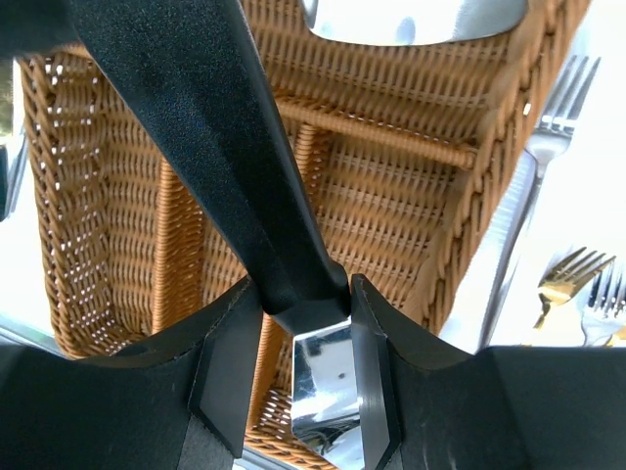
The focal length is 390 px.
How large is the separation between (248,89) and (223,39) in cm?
1.1

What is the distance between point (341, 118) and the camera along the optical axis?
0.197 m

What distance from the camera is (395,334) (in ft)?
0.280

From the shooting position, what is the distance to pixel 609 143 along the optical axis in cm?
21.9

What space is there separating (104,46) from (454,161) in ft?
0.516

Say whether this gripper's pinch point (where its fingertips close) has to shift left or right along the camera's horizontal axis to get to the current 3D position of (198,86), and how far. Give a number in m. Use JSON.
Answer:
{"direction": "left", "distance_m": 0.021}

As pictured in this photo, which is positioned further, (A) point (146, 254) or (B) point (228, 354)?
(A) point (146, 254)

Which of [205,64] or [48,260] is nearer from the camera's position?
[205,64]

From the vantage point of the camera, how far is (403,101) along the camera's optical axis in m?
0.235

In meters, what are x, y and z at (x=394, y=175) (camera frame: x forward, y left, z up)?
(0.255, -0.048, 0.037)

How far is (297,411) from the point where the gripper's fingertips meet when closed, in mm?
58

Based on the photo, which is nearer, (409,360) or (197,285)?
(409,360)

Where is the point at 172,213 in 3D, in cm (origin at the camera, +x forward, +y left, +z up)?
(26.0, 10.1, 1.2)

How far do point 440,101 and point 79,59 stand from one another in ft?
0.790

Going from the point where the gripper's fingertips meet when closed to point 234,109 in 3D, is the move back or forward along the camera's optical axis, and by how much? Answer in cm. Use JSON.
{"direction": "back", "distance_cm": 6.2}

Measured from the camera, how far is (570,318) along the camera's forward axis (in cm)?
26.4

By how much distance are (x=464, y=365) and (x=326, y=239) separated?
0.245 meters

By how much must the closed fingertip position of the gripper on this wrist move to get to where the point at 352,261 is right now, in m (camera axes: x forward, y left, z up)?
(0.134, -0.029, -0.003)

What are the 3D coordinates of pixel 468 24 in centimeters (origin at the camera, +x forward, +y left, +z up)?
(20.6, -7.9, 11.2)

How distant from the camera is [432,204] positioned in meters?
0.252

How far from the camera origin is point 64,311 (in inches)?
12.77

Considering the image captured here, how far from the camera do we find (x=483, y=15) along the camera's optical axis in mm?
202

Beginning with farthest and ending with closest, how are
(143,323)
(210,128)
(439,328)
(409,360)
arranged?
(143,323) > (439,328) > (210,128) > (409,360)

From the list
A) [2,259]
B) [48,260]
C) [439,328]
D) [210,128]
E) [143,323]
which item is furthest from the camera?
[2,259]

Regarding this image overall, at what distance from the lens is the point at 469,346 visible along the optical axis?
295 millimetres

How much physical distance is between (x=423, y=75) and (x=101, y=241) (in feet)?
0.971

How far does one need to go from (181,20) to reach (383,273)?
0.750 feet
